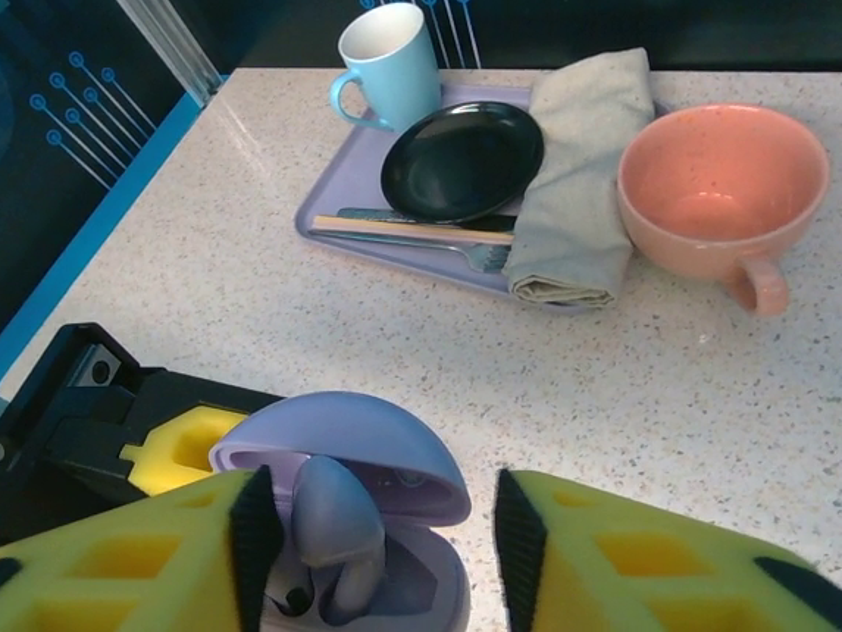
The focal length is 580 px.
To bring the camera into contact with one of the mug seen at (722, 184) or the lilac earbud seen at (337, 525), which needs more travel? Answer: the mug
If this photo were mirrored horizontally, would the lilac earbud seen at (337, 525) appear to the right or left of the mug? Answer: right
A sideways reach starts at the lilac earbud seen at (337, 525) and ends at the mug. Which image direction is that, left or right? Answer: right
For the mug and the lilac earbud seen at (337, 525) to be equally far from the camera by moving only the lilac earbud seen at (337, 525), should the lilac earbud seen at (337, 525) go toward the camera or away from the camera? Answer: away from the camera
